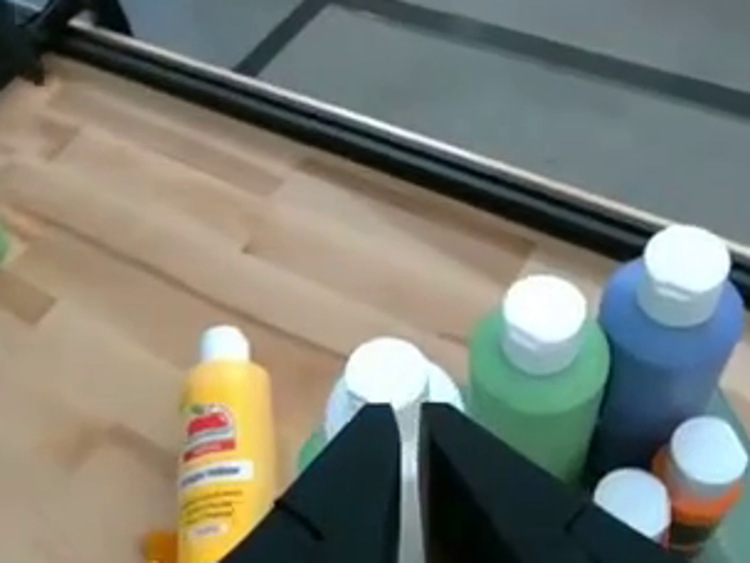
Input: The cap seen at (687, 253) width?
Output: 2.5 cm
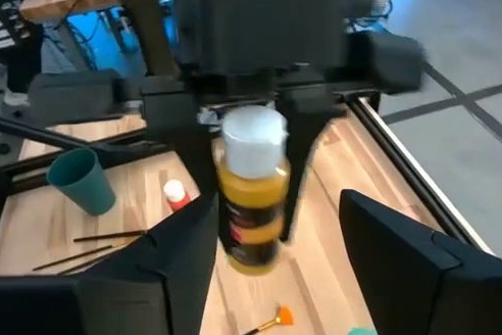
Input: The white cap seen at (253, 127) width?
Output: 2.6 cm
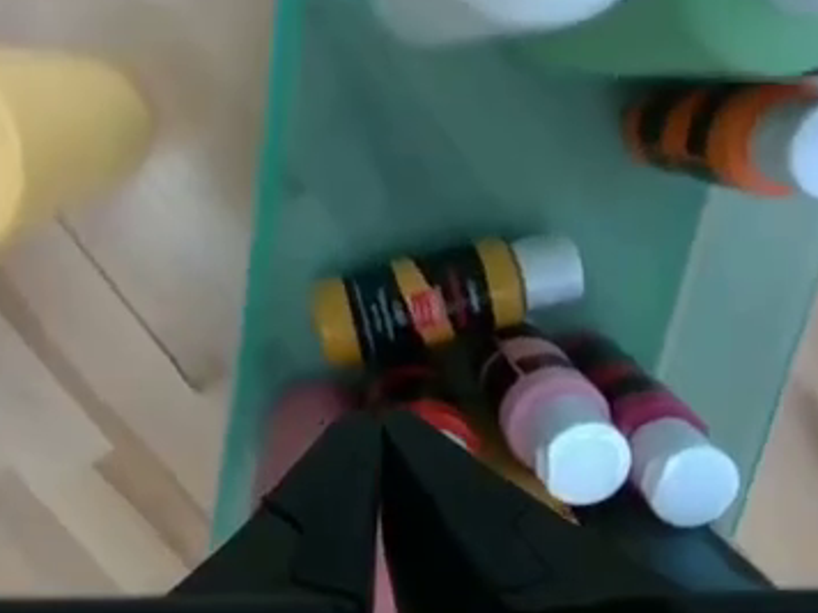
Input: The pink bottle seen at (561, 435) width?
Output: 3.2 cm
